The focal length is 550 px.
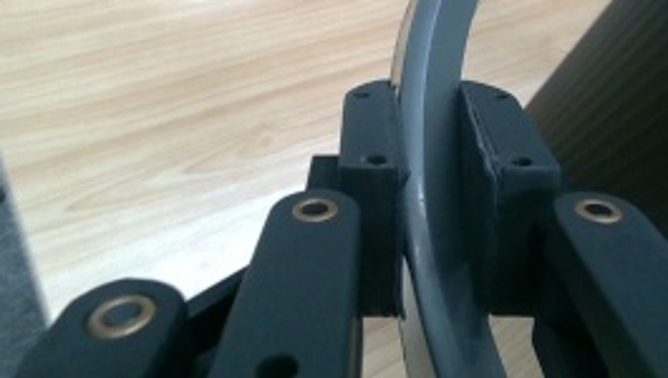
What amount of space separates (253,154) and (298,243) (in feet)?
1.140

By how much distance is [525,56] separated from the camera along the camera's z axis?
1.639ft

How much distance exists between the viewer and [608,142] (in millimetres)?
302

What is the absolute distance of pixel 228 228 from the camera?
15.27 inches

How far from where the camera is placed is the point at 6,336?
914 mm

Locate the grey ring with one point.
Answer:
(452, 34)

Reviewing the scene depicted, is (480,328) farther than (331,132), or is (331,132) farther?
(331,132)

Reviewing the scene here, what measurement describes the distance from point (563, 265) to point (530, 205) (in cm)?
1.1

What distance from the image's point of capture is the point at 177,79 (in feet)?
1.394

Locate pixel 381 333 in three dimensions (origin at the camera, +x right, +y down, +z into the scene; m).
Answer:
(0.034, 0.098, 0.378)

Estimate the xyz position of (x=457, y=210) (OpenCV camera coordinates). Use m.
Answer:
(0.021, 0.004, 0.093)

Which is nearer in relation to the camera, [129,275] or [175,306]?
[175,306]

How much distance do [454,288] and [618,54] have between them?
26.1cm

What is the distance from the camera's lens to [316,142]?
16.75 inches

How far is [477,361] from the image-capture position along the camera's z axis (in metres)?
0.084

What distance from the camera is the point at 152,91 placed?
0.417 metres

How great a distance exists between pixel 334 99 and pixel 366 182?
0.367 m

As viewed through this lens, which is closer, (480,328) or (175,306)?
(175,306)
